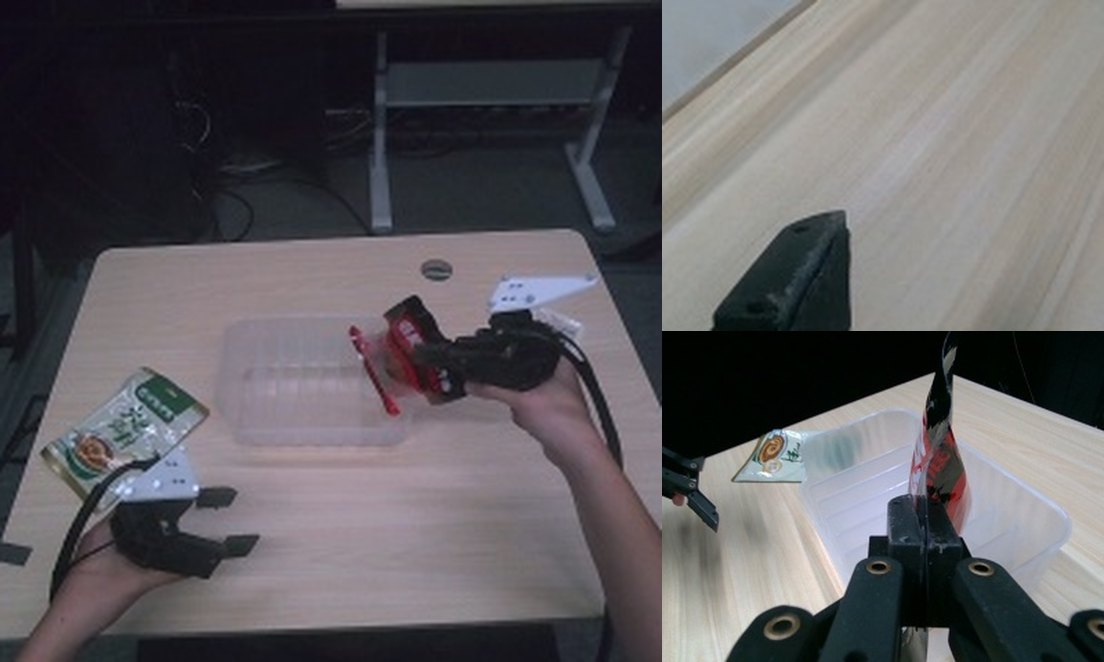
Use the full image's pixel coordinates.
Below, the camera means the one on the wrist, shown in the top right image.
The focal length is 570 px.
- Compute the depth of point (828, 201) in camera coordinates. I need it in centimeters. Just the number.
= 17.9
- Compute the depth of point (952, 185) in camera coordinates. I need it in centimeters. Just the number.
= 18.3
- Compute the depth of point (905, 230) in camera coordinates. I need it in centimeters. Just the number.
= 17.3
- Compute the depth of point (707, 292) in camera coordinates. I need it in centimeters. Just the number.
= 16.1
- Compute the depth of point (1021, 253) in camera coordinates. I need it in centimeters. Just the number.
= 16.8
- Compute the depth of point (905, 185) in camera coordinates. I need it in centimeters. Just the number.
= 18.3
